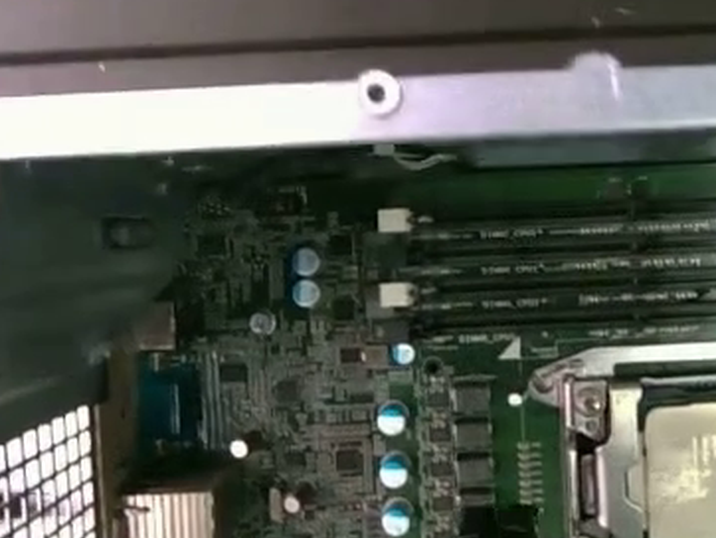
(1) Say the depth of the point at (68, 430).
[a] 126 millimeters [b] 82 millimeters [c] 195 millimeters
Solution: c
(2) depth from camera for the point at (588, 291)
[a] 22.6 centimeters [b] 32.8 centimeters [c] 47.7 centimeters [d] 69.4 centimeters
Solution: a
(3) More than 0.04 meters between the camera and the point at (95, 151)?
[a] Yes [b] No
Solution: a
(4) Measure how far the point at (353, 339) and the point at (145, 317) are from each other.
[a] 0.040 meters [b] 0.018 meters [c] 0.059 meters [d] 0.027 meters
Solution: c
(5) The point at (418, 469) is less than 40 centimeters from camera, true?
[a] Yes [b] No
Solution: a
